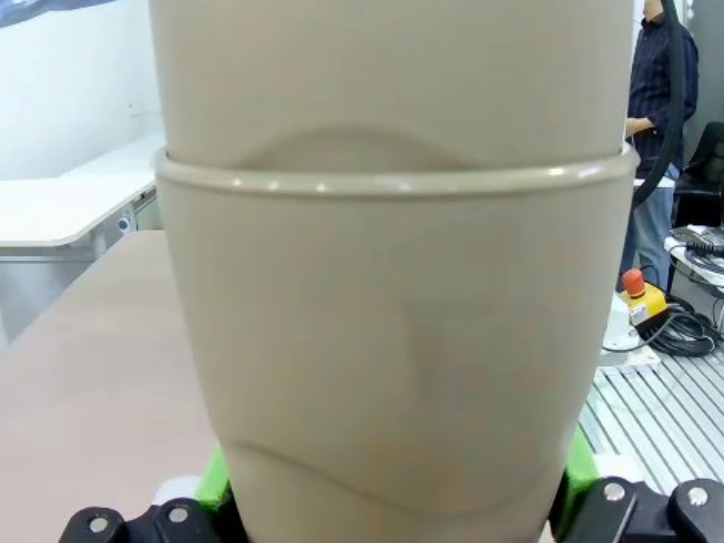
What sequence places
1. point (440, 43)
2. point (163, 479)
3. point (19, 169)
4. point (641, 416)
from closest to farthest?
point (440, 43), point (163, 479), point (641, 416), point (19, 169)

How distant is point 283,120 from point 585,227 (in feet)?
0.128

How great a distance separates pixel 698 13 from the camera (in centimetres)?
322.9

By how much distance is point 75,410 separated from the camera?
1.597 feet

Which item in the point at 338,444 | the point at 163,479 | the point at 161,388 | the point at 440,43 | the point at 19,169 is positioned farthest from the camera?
the point at 19,169

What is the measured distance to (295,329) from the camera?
0.069 metres

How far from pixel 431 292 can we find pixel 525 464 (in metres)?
0.037

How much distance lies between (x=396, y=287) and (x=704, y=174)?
126.36 inches

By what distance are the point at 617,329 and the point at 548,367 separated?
876mm

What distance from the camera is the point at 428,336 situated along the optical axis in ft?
0.219

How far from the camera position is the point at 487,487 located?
0.264 ft

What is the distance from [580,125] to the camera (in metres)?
0.061

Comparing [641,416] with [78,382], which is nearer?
[78,382]

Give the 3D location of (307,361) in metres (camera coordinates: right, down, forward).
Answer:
(-0.007, 0.011, 0.070)

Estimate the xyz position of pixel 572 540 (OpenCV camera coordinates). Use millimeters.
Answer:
(36, 45, 81)

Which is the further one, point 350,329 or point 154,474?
point 154,474

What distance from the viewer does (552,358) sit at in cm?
7.3

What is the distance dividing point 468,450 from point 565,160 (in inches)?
1.64

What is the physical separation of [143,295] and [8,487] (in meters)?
0.392

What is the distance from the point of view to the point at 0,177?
5.813 ft

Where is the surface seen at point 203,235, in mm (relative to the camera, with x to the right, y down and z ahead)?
(-20, -5, 69)

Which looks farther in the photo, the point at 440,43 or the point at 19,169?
the point at 19,169

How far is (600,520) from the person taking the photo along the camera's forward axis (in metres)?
0.085
